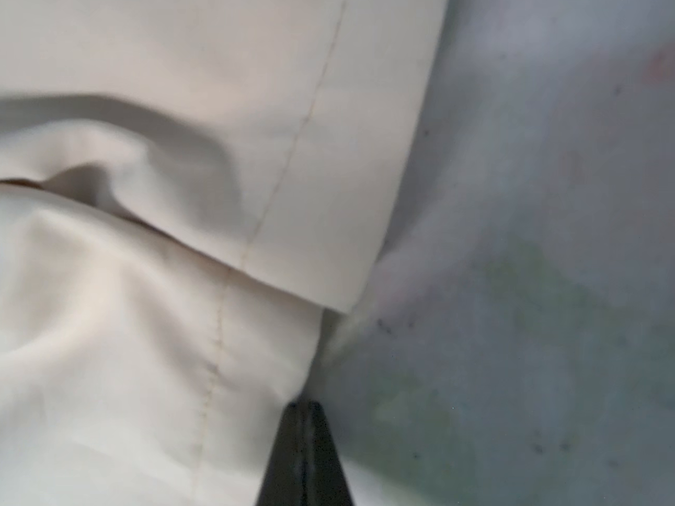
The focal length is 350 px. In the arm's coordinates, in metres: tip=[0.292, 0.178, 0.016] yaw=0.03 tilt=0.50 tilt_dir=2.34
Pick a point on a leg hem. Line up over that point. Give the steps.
Leg hem: at (223, 381)
Going straight down, the gripper lands at: (294, 418)
Error right in the image ≈ -0.018 m
Error up in the image ≈ 0.010 m
Image right, in the arm's axes = (cos(yaw), sin(yaw)) = (cos(0.03), sin(0.03)) = (1.000, 0.030)
Image up, in the arm's axes = (-sin(yaw), cos(yaw)) = (-0.030, 1.000)
Move = error right × image right + error up × image up = -0.018 × (1.000, 0.030) + 0.010 × (-0.030, 1.000) = (-0.018, 0.009) m
New position = tip + move = (0.292, 0.178) + (-0.018, 0.009) = (0.274, 0.187) m
Length of the move = √((-0.018)² + 0.009²) = 0.02012 m
Already lined up (within 0.02 m)? 0.02012 ≥ 0.02, so no
